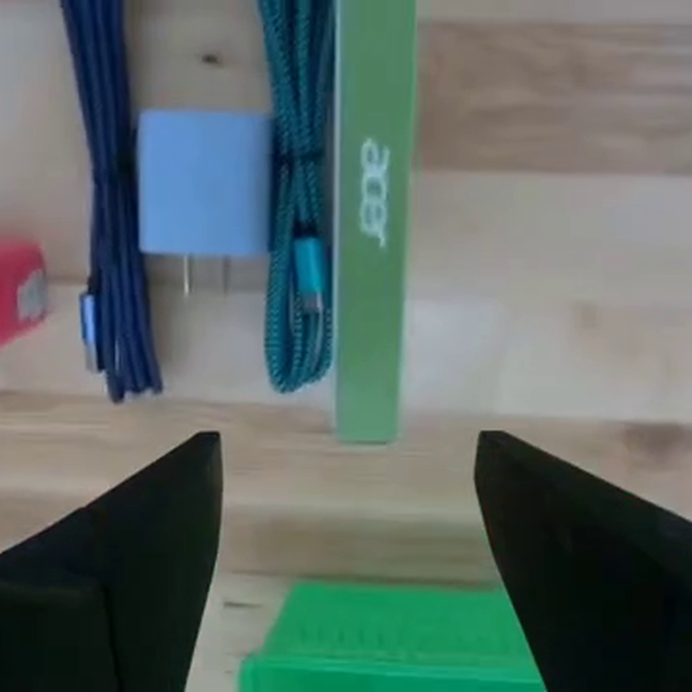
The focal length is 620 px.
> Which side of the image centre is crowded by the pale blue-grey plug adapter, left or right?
Left.
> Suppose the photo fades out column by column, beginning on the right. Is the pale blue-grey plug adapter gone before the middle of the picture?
No.
